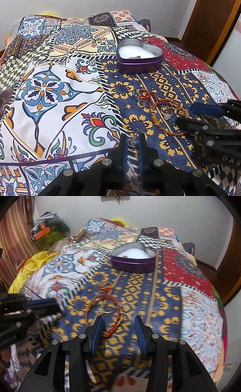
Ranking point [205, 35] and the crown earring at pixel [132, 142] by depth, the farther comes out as point [205, 35].
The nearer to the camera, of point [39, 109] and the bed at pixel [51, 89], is point [39, 109].
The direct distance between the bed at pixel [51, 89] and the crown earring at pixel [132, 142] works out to 5 in.
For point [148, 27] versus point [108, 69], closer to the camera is point [108, 69].
